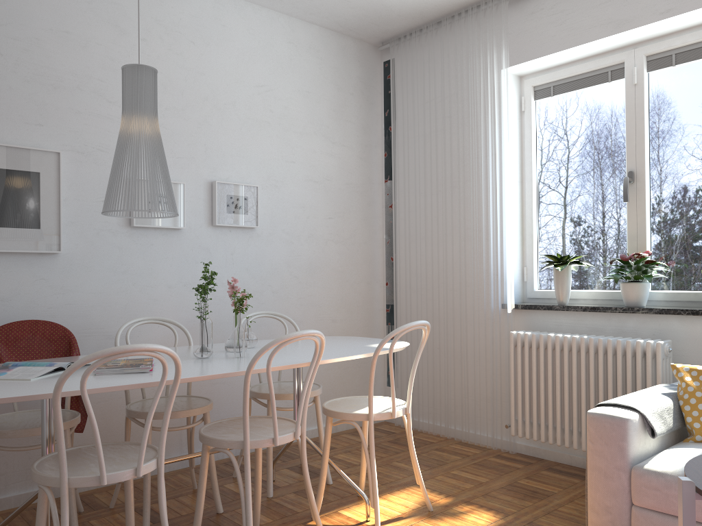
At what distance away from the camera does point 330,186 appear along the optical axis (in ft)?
14.4

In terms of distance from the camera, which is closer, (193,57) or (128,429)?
(128,429)

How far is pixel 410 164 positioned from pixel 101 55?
83.9 inches

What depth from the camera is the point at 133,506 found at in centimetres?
222

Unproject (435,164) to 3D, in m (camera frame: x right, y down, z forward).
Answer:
(0.59, -0.77, 4.25)

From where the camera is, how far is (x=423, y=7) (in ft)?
13.3

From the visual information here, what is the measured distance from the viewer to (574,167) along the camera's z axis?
382 cm

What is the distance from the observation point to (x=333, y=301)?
4.39m

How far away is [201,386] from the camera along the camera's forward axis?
368 centimetres

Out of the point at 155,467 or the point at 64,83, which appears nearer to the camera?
the point at 155,467

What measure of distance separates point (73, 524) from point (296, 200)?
7.83 feet

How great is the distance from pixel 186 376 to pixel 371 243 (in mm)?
2697

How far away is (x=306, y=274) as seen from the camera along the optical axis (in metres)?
4.23

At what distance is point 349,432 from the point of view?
172 inches

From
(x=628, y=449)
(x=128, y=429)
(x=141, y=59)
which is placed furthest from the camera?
(x=141, y=59)

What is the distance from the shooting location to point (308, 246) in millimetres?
4239

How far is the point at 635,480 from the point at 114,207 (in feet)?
7.07

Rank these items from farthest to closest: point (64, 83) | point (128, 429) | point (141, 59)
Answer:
1. point (141, 59)
2. point (64, 83)
3. point (128, 429)

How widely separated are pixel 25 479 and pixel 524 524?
2.42 metres

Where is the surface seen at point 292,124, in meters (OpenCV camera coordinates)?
(-0.40, -1.02, 4.16)

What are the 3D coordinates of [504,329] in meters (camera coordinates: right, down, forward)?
(0.96, 0.35, 3.82)

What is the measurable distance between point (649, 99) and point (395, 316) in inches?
85.2

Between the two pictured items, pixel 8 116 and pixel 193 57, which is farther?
pixel 193 57
